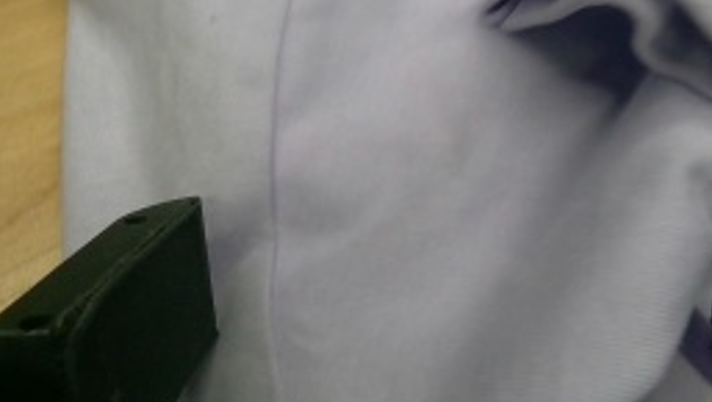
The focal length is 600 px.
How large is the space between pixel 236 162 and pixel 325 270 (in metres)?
0.022

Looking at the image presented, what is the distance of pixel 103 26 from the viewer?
115 mm

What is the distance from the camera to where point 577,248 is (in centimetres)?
8.8

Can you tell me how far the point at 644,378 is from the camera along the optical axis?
0.078 m

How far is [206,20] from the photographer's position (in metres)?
0.106

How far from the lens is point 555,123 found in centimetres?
10.0

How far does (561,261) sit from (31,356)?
68mm

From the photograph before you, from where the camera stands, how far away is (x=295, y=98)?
10.2cm

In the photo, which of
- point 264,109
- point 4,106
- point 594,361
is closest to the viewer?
point 594,361

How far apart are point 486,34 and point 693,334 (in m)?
0.060

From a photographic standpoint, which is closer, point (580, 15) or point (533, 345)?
point (533, 345)

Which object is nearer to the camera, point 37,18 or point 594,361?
point 594,361

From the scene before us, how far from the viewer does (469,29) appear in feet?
0.353

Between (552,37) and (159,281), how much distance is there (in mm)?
76

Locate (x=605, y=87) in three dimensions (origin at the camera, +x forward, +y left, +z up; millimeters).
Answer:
(101, -43, 20)

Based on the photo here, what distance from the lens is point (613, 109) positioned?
0.326 ft

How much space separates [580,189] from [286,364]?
0.171ft

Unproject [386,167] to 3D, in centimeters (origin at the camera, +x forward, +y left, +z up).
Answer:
(9.8, -0.5, 0.5)

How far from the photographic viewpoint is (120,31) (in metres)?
0.113

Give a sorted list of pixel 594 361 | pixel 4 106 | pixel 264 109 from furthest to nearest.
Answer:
pixel 4 106
pixel 264 109
pixel 594 361

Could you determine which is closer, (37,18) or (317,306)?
(317,306)

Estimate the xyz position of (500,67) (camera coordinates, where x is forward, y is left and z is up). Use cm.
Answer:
(10.4, -2.5, 2.3)

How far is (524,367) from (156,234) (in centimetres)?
5.3
